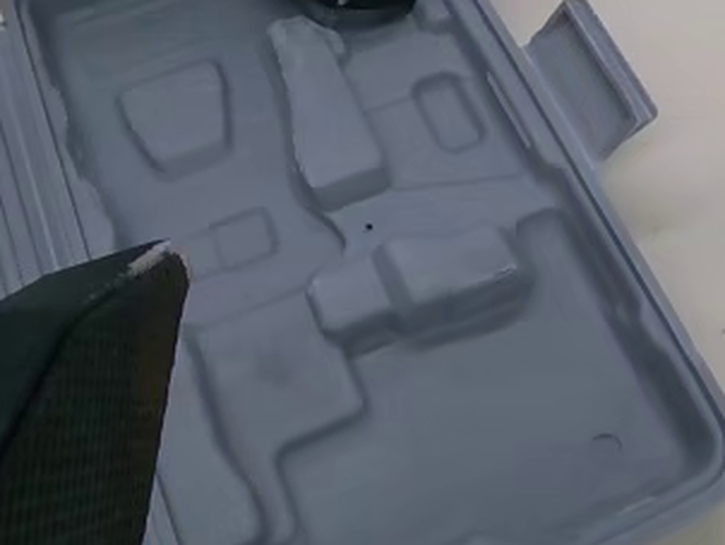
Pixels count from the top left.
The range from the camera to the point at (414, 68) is 0.248 meters.
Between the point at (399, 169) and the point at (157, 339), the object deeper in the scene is the point at (399, 169).
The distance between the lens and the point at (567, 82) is 0.223 meters.
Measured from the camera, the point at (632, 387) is 0.213 meters away.
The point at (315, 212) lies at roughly 0.234 meters from the camera.
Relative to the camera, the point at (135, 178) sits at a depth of 0.241 meters.
